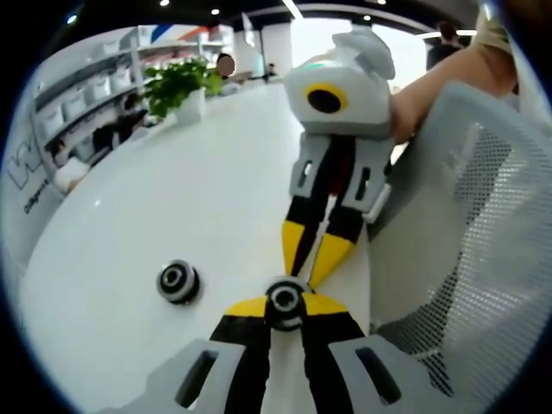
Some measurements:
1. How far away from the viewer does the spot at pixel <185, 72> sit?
18.0 inches
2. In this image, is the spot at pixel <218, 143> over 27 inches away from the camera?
no
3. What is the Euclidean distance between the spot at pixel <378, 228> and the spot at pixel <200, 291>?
8.2 inches
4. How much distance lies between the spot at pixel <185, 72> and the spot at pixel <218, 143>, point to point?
16.5 inches
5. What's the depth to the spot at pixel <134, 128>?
48.6 inches
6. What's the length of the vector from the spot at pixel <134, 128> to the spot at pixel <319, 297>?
81.4 inches
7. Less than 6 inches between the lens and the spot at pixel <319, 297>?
yes
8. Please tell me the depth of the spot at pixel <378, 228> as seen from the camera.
7.9 inches
